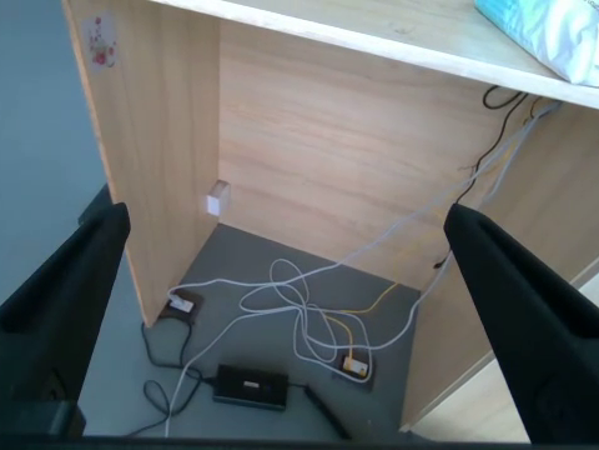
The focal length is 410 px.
(1) Between the point at (71, 206) and the point at (228, 413), which is at greater depth?
Solution: the point at (71, 206)
(2) Along the viewing direction, how far away is the point at (46, 215) in metres?
Solution: 1.41 m
(3) Which object has the greater depth, the point at (476, 196) or the point at (416, 289)?
Solution: the point at (416, 289)
(4) Estimate depth: the point at (418, 201). I need it in metres.
Solution: 1.18 m
